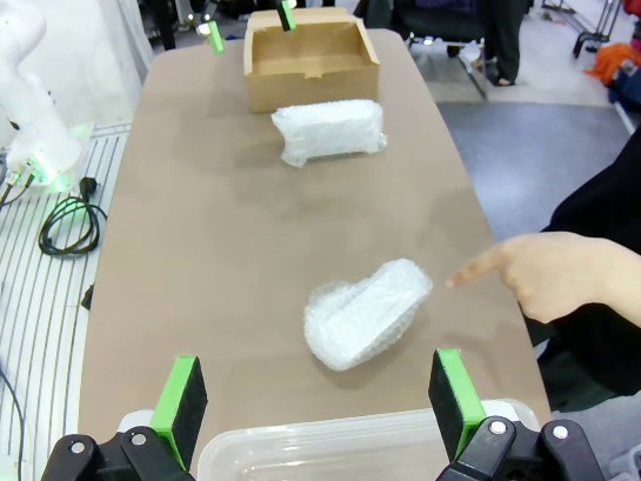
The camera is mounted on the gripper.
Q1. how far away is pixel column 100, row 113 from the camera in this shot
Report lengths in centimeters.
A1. Approx. 195.0 centimeters.

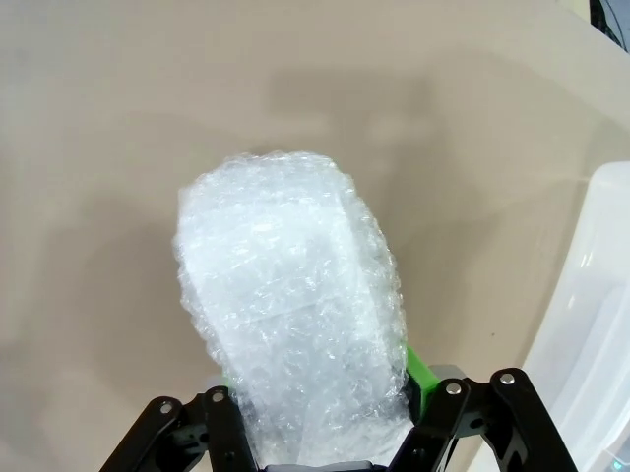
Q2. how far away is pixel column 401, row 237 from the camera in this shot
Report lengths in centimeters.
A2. Approx. 17.8 centimeters.

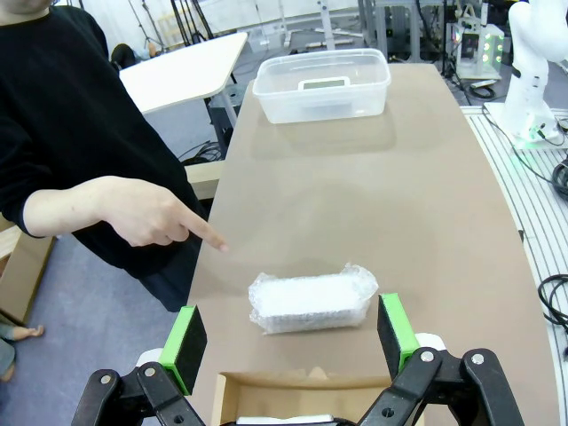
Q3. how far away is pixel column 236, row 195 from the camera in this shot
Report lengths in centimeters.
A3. Approx. 66.7 centimeters.

